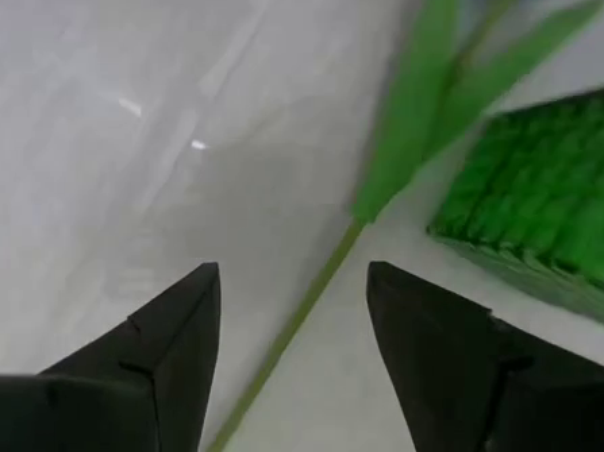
1. How much up or down, in gripper terms, separates the jaws' aim from the leaf at (412, 100)?
A) 0.041 m down
B) 0.041 m up
B
2. To aim the TCP right at the stem at (283, 339), is that up or down in the image?
A) up
B) down
B
3. Find the distance between the stem at (283, 339) and the camera.
A) 0.162 m
B) 0.052 m
C) 0.092 m
A
4. By how much should the gripper move forward to bring its tips level with the leaf at (412, 100)?
A) 0.059 m
B) 0.108 m
C) 0.196 m
A
5. Horizontal alignment with the leaf at (412, 100) requires moving which way, left or right?
A) right
B) left
A
